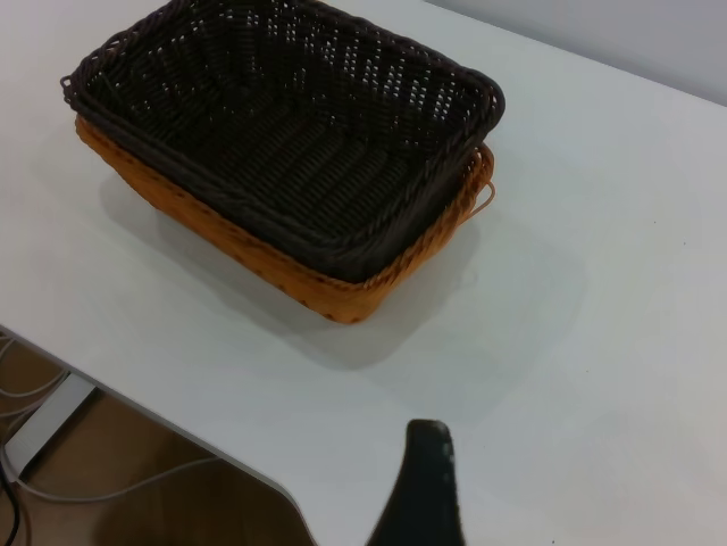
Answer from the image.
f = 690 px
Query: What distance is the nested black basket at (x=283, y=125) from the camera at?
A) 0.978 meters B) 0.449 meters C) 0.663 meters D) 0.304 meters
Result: C) 0.663 meters
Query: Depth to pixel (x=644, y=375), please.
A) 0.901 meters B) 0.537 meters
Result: B) 0.537 meters
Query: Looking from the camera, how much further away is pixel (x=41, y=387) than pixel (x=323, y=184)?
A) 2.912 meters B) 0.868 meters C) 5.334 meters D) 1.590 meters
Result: B) 0.868 meters
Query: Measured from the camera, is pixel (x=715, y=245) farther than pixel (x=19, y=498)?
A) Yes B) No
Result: B) No
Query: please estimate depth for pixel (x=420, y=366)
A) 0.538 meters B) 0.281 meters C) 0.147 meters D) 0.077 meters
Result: A) 0.538 meters
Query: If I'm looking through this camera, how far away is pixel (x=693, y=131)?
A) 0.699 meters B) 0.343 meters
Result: A) 0.699 meters
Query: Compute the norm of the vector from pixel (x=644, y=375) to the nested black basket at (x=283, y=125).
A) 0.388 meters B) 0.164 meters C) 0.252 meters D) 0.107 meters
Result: A) 0.388 meters
